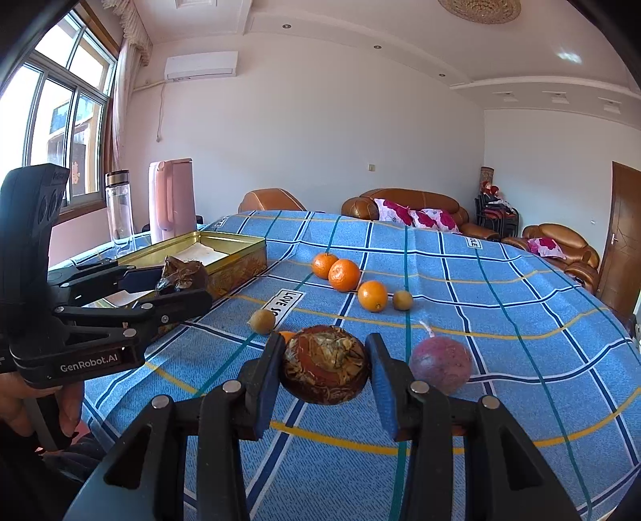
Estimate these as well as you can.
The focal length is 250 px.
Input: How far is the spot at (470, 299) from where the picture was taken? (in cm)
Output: 32.3cm.
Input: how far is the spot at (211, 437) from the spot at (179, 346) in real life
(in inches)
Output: 7.9in.
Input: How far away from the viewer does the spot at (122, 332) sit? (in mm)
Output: 85mm.
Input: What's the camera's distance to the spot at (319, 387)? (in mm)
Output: 91mm.
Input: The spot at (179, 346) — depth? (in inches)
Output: 8.4in.
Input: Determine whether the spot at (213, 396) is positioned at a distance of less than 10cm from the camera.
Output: Yes.
